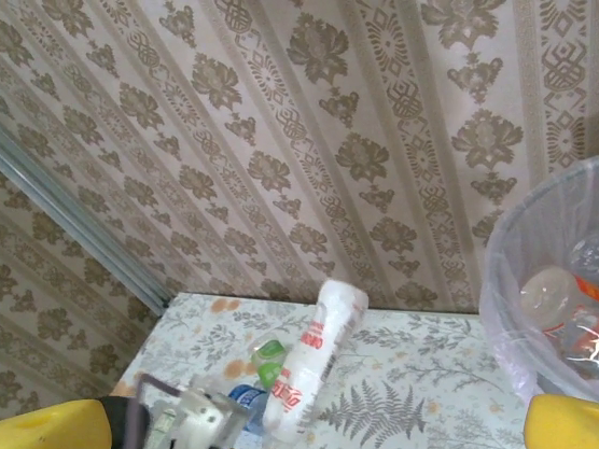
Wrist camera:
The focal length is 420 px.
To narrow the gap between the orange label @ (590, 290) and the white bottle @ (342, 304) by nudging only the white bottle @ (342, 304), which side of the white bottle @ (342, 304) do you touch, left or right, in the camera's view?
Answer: Left.
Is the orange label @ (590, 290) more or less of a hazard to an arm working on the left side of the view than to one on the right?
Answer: Less.
